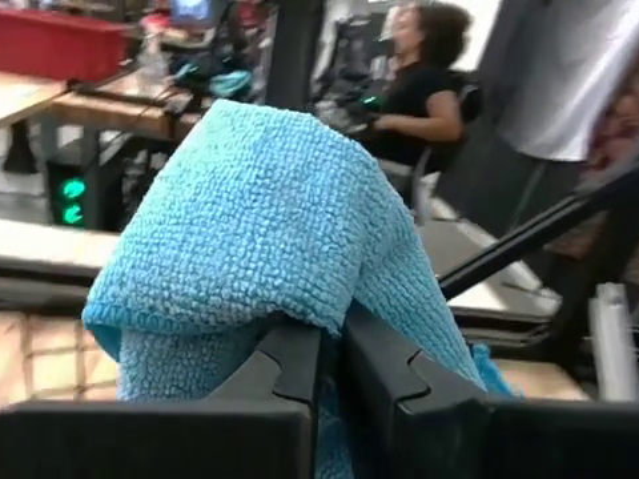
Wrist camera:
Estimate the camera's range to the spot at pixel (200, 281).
8.8 cm
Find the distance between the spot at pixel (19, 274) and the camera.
42.0 cm
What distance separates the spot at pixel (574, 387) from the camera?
48.2 cm
